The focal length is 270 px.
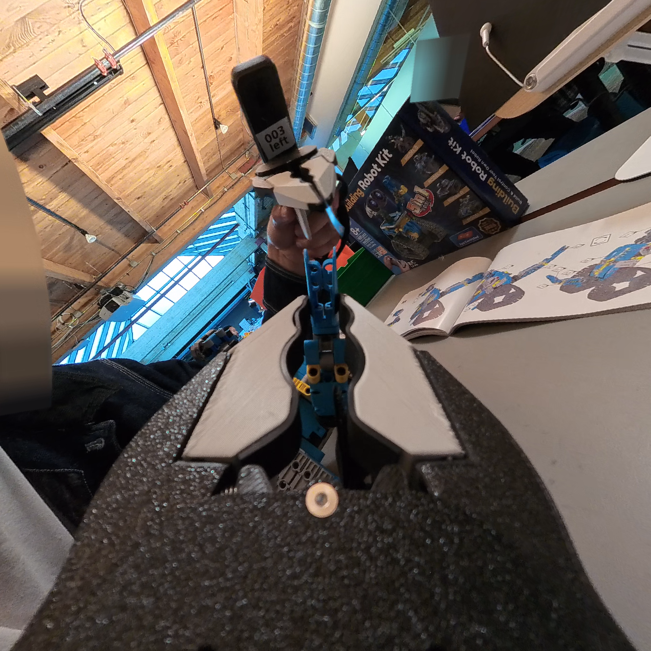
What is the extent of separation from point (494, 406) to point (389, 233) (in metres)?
0.44

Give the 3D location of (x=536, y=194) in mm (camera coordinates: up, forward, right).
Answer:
(195, 407, 314)

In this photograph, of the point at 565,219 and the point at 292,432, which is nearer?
the point at 292,432

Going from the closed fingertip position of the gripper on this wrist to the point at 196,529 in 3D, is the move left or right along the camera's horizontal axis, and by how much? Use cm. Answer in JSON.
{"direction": "left", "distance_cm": 2.2}

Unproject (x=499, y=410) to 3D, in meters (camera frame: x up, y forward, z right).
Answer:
(-0.059, 0.191, 0.122)

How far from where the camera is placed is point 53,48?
6.982ft

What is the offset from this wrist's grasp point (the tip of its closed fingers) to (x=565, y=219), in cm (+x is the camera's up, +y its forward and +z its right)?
(10.2, 15.0, 26.6)

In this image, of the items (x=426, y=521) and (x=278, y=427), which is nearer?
(x=426, y=521)

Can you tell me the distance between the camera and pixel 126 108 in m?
2.95

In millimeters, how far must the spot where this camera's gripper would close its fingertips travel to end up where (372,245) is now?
530

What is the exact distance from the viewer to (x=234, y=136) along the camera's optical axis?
4833mm

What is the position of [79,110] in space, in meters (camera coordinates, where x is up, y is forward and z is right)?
(2.052, 2.601, -2.345)

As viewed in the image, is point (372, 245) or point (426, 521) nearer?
point (426, 521)

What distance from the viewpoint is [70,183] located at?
308.1 centimetres

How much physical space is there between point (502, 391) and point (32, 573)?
15.86 inches

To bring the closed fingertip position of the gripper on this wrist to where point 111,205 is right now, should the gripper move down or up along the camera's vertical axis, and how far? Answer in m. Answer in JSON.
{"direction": "up", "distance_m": 1.652}

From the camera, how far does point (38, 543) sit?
23.6 cm

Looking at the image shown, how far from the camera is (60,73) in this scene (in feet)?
7.45

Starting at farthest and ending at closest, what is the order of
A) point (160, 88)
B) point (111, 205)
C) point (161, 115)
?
point (111, 205)
point (161, 115)
point (160, 88)

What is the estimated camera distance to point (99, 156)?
3.12 m

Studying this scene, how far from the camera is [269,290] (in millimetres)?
421

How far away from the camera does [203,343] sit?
301 mm

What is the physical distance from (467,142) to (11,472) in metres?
0.62

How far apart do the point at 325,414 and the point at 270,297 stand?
29.1cm

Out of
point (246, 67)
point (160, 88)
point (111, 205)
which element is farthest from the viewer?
point (111, 205)

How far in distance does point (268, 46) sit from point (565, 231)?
533.5 cm
